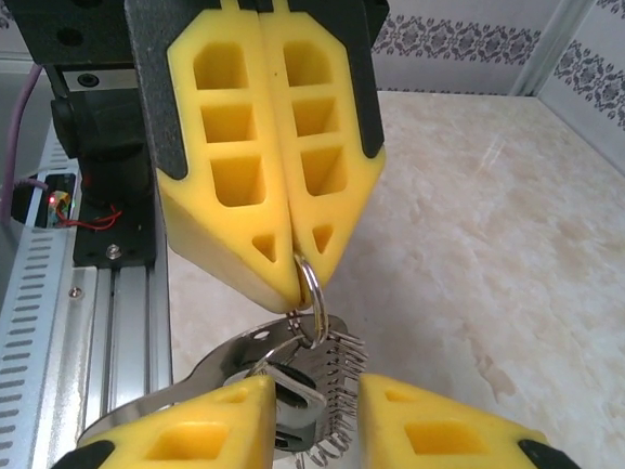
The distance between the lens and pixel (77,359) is 0.330 metres.
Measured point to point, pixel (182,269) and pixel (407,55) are 0.599 metres apart.
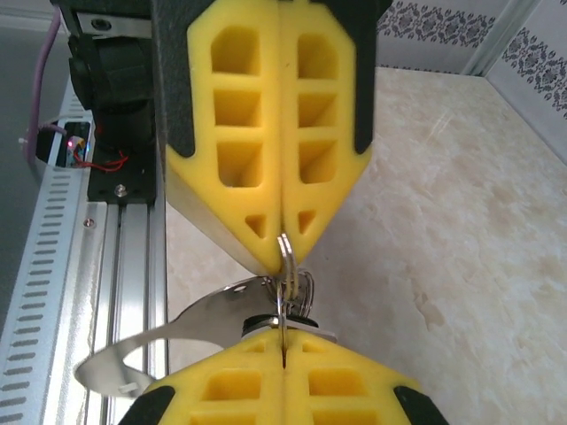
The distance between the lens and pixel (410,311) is 0.381 metres.
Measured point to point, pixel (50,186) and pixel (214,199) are 0.389 metres apart.
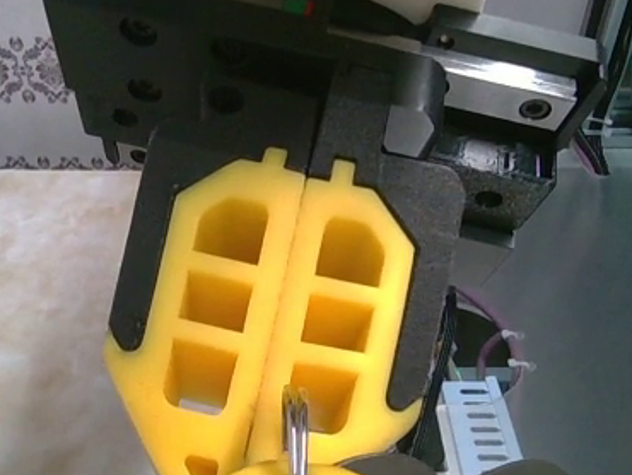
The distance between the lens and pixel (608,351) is 0.486 metres.
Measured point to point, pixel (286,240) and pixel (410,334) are 0.025 metres apart.
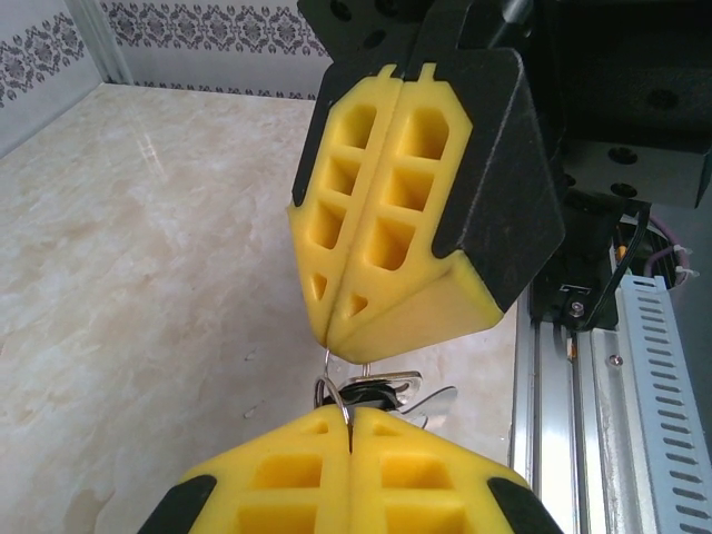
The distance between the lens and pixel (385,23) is 0.110 metres.
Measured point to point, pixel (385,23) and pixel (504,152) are 0.054 metres apart.
